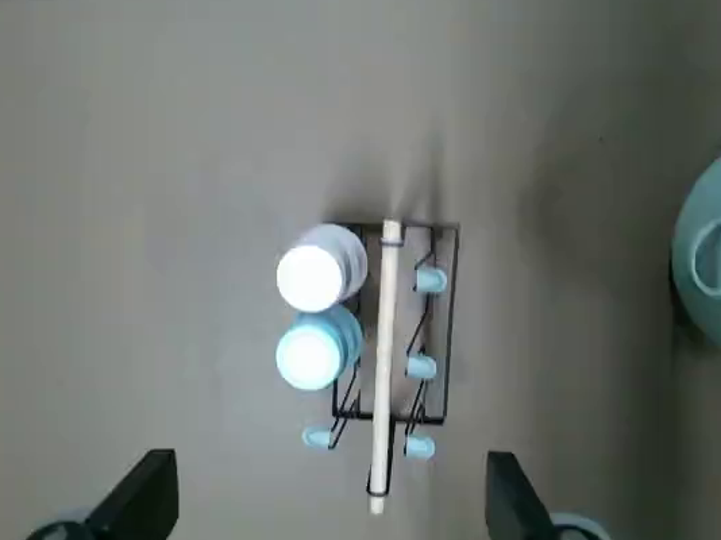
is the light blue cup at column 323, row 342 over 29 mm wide yes
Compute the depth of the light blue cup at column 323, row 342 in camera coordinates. It's roughly 17.2 in from the lens.
